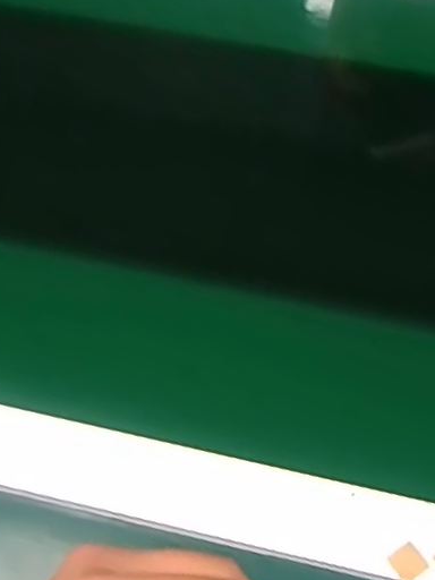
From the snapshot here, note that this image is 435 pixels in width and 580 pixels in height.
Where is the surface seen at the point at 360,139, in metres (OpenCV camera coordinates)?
(0.211, -0.219, 1.047)

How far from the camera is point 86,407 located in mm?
458

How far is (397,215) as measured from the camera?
1069 mm

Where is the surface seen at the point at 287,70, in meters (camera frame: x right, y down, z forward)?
(0.102, -0.313, 1.044)

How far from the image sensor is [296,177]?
1087 mm

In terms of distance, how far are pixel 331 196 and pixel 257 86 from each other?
19.5 centimetres

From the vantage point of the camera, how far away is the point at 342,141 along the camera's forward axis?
1056mm

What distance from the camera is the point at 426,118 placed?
1.011 meters

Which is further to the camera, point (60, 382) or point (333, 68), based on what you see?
point (333, 68)

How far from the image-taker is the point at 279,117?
1.073m

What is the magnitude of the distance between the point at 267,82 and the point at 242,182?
153 mm

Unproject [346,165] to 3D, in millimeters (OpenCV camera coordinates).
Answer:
(193, -184, 1064)

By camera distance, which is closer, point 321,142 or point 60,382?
point 60,382

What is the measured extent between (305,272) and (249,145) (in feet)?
0.693

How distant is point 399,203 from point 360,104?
154mm

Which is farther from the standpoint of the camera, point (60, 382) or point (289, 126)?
point (289, 126)

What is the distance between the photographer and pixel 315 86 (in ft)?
3.432

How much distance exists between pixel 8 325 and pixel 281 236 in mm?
718

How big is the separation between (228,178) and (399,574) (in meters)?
0.886

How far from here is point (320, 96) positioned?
41.44 inches

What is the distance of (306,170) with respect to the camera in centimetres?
108.3
